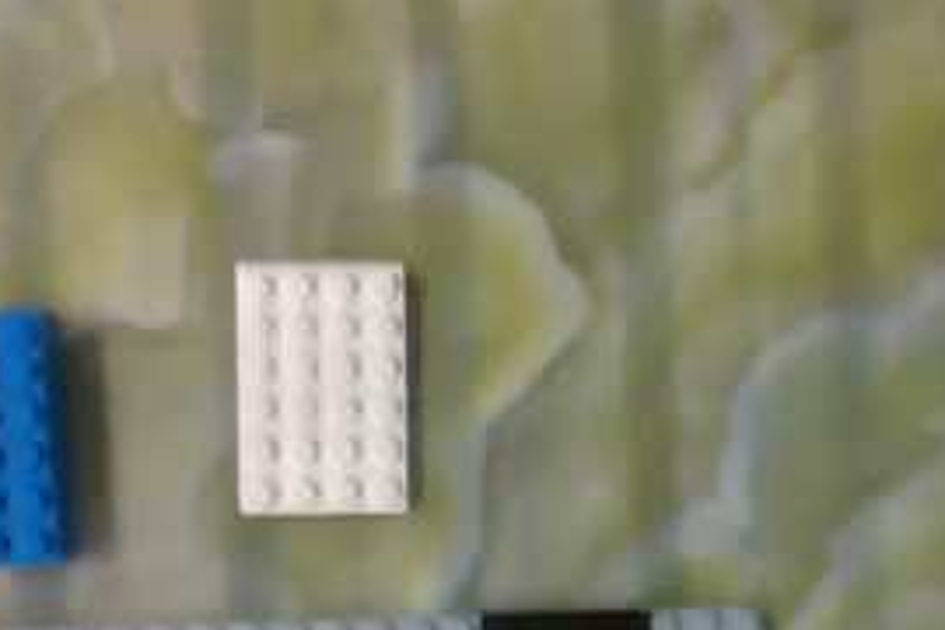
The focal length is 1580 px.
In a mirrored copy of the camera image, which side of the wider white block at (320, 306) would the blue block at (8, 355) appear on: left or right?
right
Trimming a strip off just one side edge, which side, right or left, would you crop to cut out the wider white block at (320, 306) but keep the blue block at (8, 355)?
right
